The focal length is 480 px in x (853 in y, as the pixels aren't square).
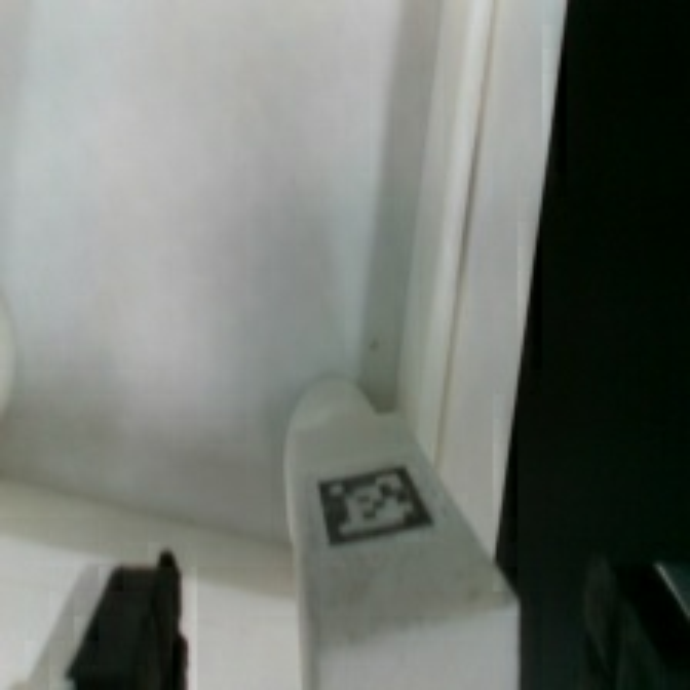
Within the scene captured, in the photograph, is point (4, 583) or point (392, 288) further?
point (392, 288)

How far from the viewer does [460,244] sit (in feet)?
0.45

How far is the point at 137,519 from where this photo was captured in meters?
0.15

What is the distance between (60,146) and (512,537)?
0.16 meters

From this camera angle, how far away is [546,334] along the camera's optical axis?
174 mm

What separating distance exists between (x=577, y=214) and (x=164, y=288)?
0.460 feet

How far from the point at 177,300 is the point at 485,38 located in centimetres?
10.0

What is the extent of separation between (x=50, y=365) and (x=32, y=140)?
3.7cm

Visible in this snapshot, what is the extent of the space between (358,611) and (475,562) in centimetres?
2.1

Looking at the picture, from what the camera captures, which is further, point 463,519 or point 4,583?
point 4,583

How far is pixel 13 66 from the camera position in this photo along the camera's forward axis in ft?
0.45

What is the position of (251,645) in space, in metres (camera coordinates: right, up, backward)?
(-0.027, -0.048, -0.135)

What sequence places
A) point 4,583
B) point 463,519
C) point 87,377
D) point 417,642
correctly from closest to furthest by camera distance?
point 417,642, point 463,519, point 4,583, point 87,377

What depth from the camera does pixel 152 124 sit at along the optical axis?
0.14m

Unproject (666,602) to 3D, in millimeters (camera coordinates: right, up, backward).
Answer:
(49, -23, -75)

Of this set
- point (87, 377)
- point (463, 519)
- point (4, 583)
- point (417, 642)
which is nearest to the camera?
point (417, 642)

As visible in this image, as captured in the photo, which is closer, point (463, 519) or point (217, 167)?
point (463, 519)

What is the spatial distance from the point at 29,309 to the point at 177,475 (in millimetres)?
50

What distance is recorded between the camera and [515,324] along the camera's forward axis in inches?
5.52

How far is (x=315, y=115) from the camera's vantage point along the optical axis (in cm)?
15.3

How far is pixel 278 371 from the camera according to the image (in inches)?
6.15

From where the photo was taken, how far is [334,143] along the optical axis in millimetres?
155

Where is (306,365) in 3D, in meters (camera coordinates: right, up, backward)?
(-0.014, -0.005, -0.158)
